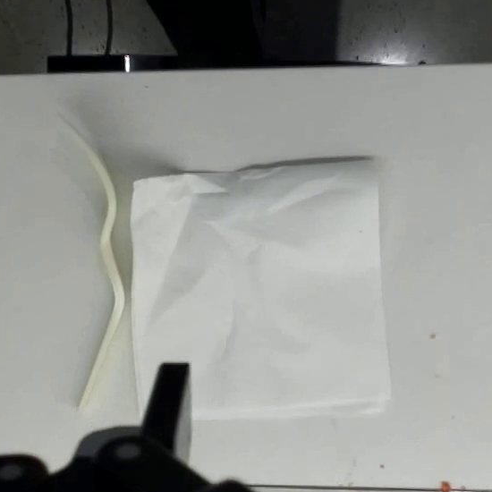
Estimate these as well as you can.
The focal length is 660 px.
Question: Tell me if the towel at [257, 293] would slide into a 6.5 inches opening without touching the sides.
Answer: Yes

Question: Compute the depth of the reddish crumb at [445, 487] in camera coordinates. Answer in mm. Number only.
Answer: 324

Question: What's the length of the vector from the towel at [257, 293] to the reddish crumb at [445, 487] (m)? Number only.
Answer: 0.134

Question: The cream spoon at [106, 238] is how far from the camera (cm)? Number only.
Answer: 30.9

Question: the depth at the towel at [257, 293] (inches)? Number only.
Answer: 12.5

